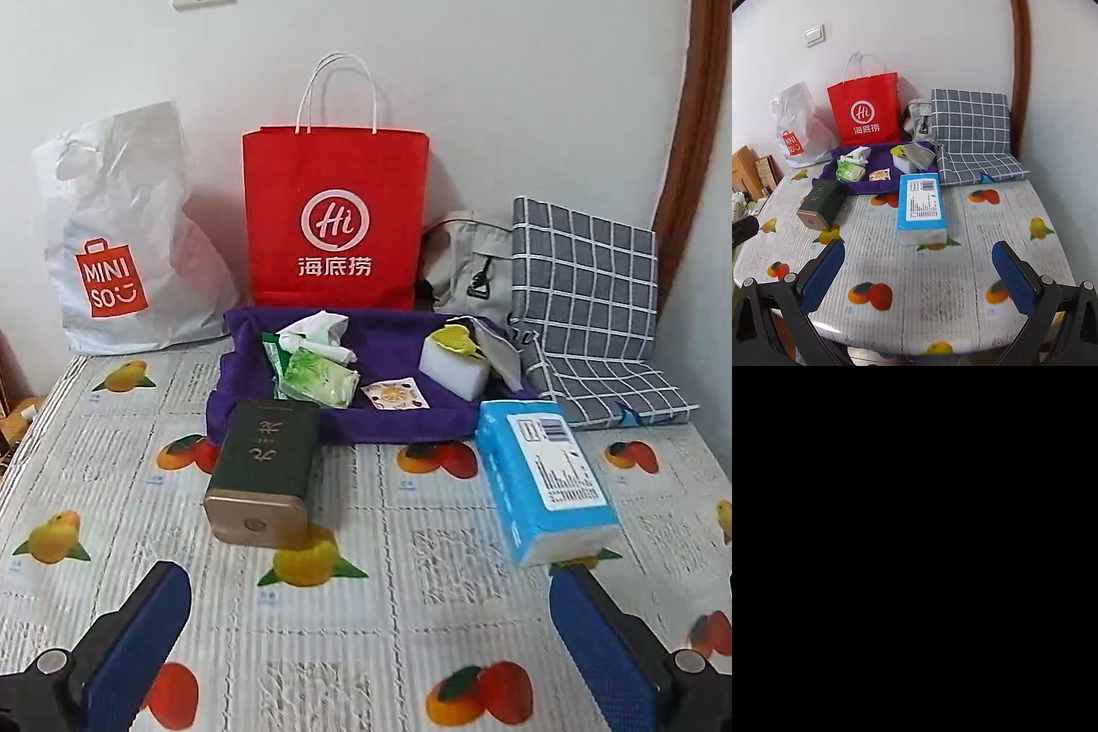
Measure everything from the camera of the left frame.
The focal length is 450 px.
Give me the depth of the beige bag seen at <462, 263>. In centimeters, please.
Looks like 62 cm.
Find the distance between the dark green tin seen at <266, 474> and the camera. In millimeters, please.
Roughly 334 mm from the viewpoint.
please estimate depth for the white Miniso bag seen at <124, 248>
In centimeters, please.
Depth: 45 cm.
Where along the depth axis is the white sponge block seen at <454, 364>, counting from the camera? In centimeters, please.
Somewhere near 50 cm.
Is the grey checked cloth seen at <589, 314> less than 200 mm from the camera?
No.
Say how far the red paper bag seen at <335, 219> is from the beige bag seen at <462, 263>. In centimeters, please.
Close to 19 cm.
